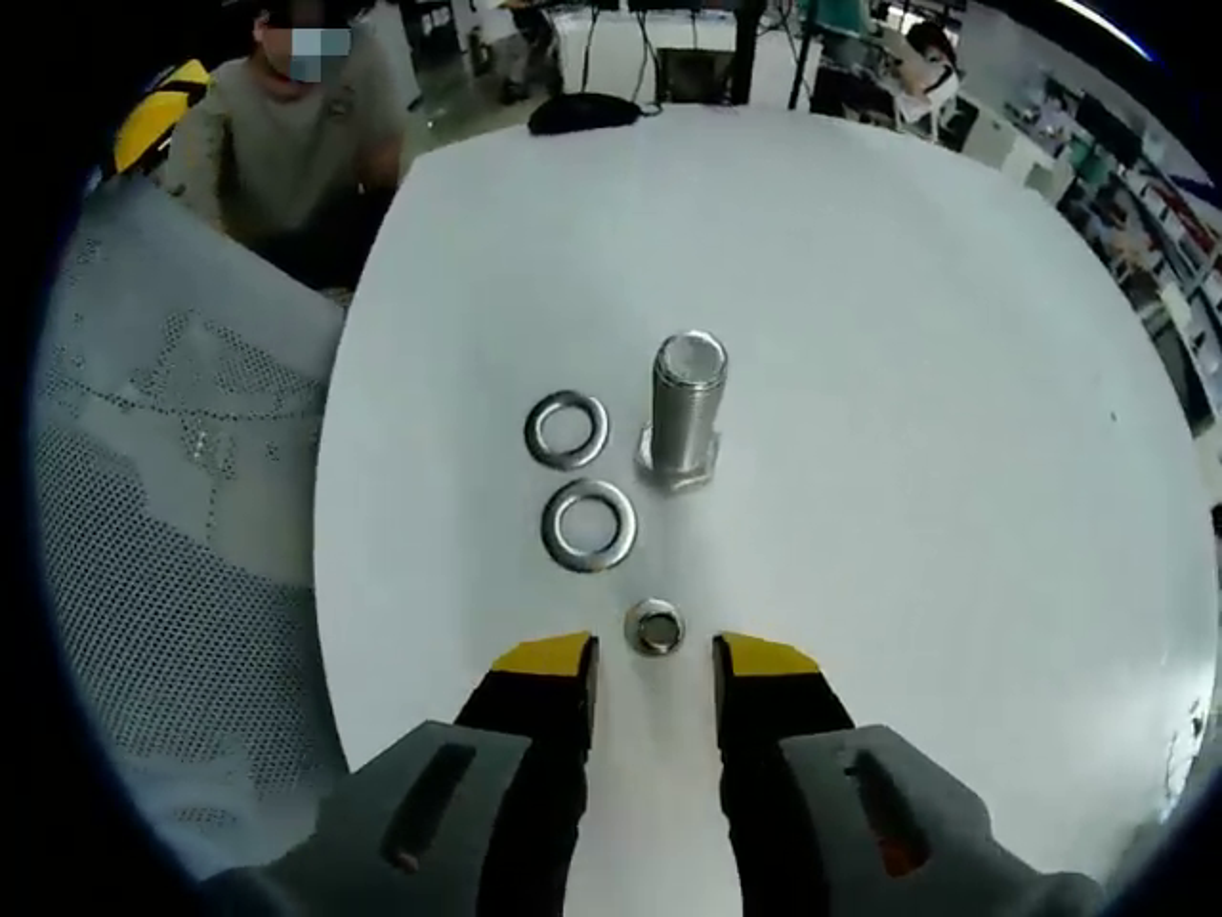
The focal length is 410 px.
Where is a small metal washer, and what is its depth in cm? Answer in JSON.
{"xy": [583, 562], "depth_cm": 14.1}
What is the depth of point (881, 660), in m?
0.122
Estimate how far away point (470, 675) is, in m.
0.125
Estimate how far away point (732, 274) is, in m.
0.199
